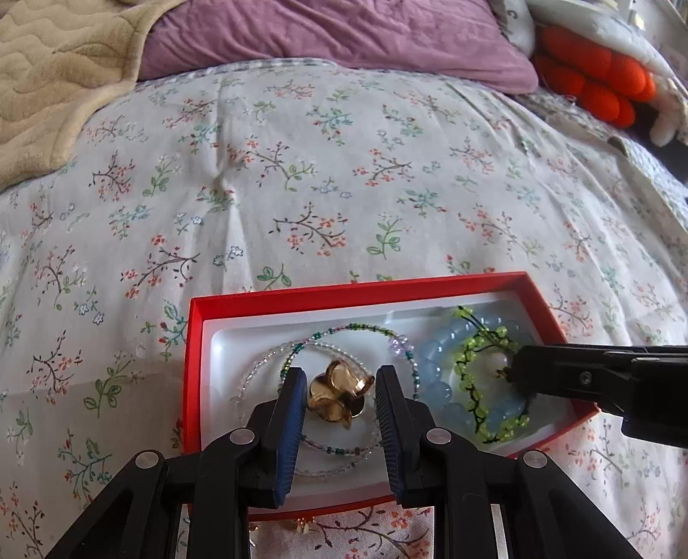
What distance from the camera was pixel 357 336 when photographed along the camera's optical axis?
14.8cm

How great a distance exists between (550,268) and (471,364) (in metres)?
0.168

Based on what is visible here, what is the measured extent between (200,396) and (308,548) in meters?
0.090

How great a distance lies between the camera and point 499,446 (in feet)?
0.359

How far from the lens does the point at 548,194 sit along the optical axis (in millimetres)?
299

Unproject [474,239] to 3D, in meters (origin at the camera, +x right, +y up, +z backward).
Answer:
(0.108, 0.041, -0.246)

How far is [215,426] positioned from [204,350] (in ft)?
0.112

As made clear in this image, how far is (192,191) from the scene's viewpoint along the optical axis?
24.7cm

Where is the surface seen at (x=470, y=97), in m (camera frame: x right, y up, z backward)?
(0.185, 0.282, -0.376)

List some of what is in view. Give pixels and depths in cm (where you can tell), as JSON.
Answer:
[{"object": "red box", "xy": [195, 344], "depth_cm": 12.1}, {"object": "green bead bracelet", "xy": [466, 361]}, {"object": "blue bead bracelet", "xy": [434, 357]}, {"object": "purple pillow", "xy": [326, 34], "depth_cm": 41.3}]

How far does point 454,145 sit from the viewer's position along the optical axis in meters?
0.314

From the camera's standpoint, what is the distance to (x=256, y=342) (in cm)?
13.9

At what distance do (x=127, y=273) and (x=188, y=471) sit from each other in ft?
0.577

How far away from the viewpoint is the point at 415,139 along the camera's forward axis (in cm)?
30.9

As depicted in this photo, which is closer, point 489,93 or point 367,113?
point 367,113

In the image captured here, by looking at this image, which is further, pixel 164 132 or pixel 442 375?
pixel 164 132

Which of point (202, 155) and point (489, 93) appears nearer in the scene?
point (202, 155)

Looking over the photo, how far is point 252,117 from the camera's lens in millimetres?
274
